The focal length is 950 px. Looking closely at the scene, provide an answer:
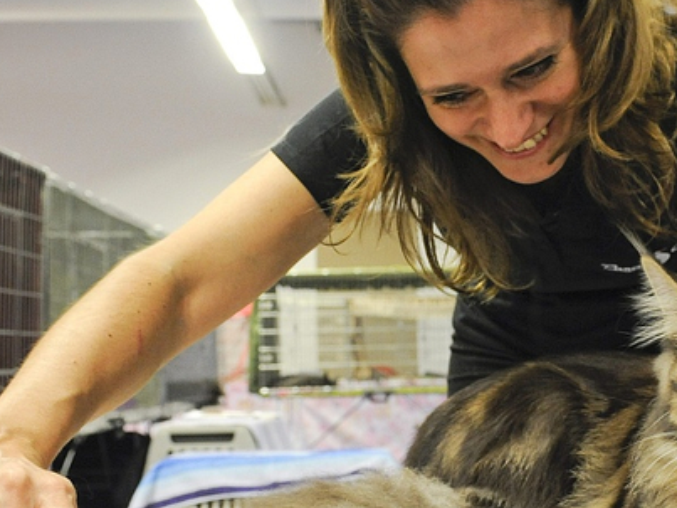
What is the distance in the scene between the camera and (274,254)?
123cm

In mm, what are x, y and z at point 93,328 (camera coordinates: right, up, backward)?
(-255, -79, -1035)

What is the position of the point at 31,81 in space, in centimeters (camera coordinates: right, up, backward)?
(-241, 137, -791)

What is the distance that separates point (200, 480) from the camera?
201 cm

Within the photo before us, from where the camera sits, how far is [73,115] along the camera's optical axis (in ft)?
25.6

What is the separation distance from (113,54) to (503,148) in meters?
7.29

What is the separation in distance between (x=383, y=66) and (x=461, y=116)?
0.13m

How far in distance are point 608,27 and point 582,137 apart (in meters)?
0.13

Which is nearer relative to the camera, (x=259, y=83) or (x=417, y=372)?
(x=417, y=372)

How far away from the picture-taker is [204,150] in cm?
763

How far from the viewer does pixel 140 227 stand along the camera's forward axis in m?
4.03

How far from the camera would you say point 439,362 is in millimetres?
3159

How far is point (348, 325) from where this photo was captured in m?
3.16

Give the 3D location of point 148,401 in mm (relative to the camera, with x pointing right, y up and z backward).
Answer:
(-715, -561, -3729)

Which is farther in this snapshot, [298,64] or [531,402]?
[298,64]

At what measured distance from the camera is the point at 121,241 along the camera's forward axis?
3.79m

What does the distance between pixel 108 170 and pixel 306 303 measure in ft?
16.0

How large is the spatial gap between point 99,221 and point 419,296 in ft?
4.10

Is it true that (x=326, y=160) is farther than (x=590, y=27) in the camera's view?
Yes

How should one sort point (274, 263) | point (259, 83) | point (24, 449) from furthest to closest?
point (259, 83) → point (274, 263) → point (24, 449)

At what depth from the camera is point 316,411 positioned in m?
3.59

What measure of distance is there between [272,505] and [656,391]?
1.30ft

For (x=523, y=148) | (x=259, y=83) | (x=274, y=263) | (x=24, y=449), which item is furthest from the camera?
(x=259, y=83)
